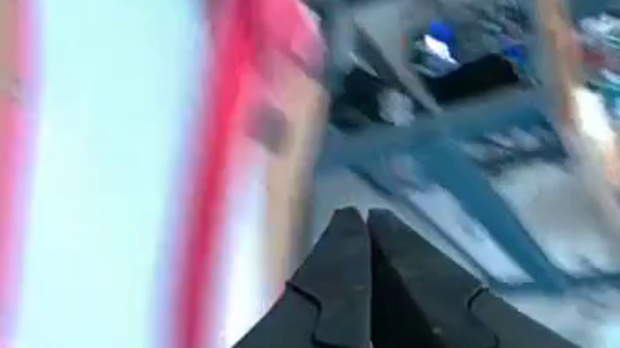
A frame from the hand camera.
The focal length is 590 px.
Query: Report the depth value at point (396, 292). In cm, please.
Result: 8.0cm or so.
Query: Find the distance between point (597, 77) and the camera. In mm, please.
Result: Roughly 1314mm.
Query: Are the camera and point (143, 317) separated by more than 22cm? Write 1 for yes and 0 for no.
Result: 1
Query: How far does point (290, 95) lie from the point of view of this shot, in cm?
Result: It's about 60.5cm away.
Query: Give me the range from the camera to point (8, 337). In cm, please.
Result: It's about 33.6cm away.
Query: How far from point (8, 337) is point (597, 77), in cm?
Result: ~131.1cm
